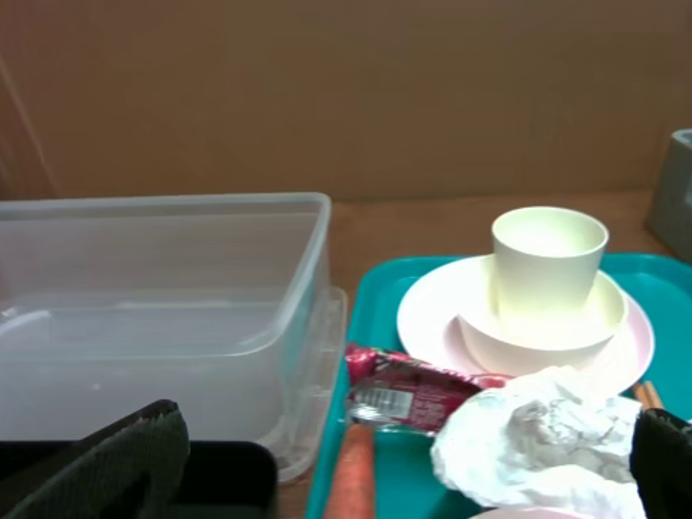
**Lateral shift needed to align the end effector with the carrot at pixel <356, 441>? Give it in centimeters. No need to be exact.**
Lining my fingers up with the carrot at pixel <356, 441> takes a sideways move of 3 cm to the left.

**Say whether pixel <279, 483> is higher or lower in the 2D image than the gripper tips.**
In the 2D image, pixel <279, 483> appears lower than the gripper tips.

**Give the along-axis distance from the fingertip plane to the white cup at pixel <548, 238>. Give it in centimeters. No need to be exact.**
The white cup at pixel <548, 238> lies ahead of the gripper tips, along the gripper axis, by 24 cm.

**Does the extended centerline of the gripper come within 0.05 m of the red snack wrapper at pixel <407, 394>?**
no

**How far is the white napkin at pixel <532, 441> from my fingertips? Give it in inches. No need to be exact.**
Straight-line range from the fingertips to the white napkin at pixel <532, 441>: 5 in.

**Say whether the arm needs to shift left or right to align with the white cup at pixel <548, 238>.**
The white cup at pixel <548, 238> is positioned to the gripper's right.

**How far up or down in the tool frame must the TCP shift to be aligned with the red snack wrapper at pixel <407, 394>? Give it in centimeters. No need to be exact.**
For the arm to point straight at the red snack wrapper at pixel <407, 394>, its up/down shift in gripper coordinates is 11 cm down.

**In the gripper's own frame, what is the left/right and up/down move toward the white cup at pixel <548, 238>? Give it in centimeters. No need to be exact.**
The sideways and vertical offset from the gripper's axis to the white cup at pixel <548, 238> is 10 cm to the right and 6 cm down.

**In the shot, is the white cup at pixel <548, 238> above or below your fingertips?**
In the shot, the white cup at pixel <548, 238> is above the fingertips.

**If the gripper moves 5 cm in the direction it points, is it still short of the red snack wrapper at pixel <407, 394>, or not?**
yes

